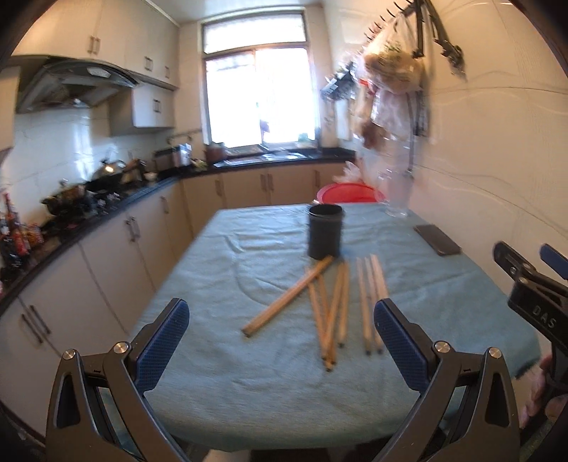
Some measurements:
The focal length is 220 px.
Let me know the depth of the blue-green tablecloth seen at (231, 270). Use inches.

17.3 inches.

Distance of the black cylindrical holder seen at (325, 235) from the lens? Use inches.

16.9 inches.

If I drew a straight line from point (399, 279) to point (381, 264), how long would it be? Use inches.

2.3 inches.

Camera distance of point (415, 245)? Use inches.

18.8 inches.

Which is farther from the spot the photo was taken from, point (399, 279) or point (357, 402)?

Point (399, 279).

